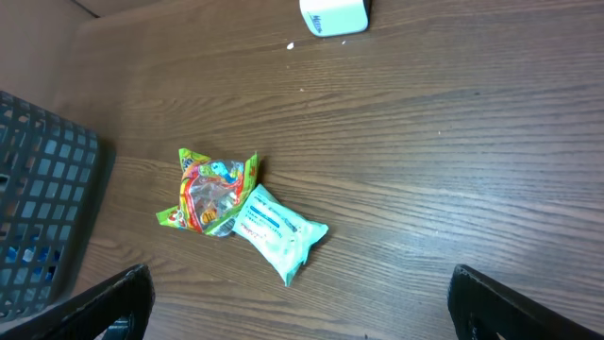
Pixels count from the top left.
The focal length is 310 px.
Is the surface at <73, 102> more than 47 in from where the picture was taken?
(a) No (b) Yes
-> (a) No
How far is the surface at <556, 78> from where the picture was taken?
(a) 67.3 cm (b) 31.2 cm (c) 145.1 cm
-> (b) 31.2 cm
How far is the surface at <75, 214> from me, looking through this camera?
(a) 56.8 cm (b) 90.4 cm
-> (a) 56.8 cm
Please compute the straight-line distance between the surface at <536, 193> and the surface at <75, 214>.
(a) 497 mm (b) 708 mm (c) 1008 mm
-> (b) 708 mm
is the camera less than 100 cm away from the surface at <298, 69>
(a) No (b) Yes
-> (b) Yes
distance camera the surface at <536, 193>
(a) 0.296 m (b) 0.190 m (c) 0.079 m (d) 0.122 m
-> (a) 0.296 m
